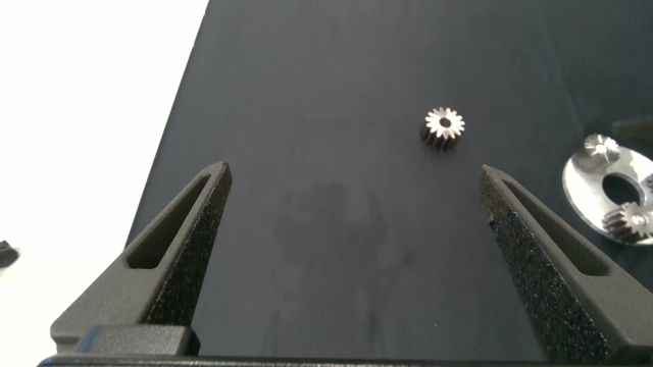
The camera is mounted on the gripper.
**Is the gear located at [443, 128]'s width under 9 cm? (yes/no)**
Yes

